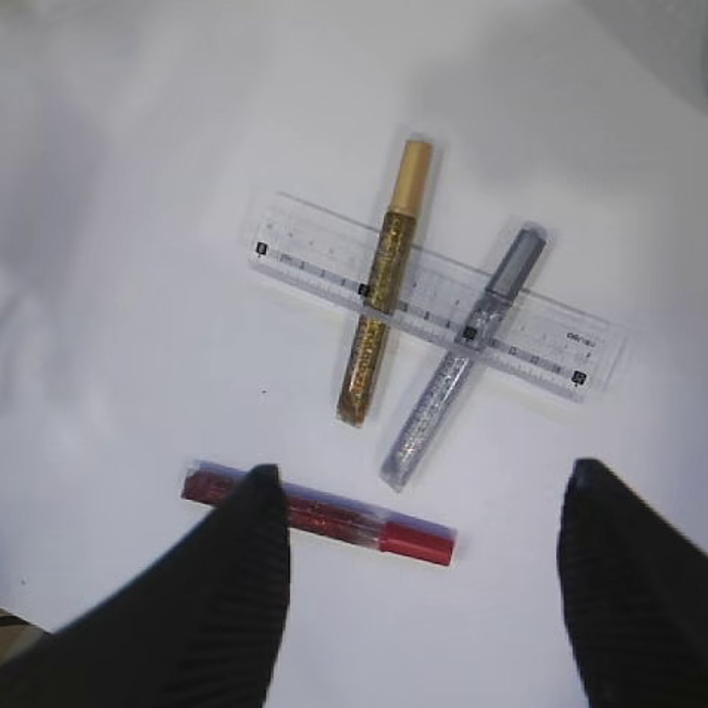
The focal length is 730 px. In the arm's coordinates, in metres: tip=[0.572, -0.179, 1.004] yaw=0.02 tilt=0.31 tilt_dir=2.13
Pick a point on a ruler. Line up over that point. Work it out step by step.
Ruler: pixel (432, 295)
Going straight down, the gripper lands at: (487, 314)
Error right in the picture: about -0.025 m
Error up in the picture: about 0.007 m
Picture right, in the arm's axes = (cos(yaw), sin(yaw)) = (cos(0.02), sin(0.02)) = (1.000, 0.020)
Picture up, in the arm's axes = (-sin(yaw), cos(yaw)) = (-0.020, 1.000)
Move = error right * picture right + error up * picture up = -0.025 * (1.000, 0.020) + 0.007 * (-0.020, 1.000) = (-0.025, 0.007) m
Target = tip + move = (0.572, -0.179) + (-0.025, 0.007) = (0.547, -0.172) m
Distance to move = sqrt((-0.025)^2 + 0.007^2) = 0.026 m
Lined up before moving (within 0.02 m)? 0.026 >= 0.02, so no
